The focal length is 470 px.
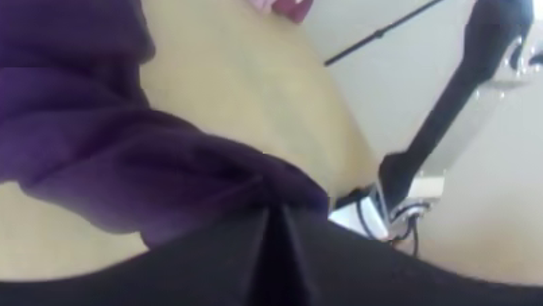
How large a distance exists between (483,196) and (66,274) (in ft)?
6.633

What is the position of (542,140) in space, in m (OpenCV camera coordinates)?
(1.193, -0.023, 1.808)

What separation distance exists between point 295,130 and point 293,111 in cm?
3.5

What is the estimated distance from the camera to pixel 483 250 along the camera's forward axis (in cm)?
201.7

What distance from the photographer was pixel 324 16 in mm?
2063

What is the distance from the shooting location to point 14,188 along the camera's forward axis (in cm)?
25.2

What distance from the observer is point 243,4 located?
653mm

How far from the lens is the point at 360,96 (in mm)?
1782

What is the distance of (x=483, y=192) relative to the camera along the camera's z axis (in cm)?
195.9

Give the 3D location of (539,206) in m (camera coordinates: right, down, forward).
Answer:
(1.219, 0.279, 1.871)

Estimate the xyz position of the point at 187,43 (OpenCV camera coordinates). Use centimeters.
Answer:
(-9.1, -11.7, 48.8)

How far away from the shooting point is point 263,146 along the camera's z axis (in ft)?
1.741

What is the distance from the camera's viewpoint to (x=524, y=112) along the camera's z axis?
1.810 metres

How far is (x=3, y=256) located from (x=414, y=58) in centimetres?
170.3

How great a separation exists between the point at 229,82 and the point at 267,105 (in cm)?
7.1

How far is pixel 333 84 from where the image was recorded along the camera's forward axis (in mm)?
827
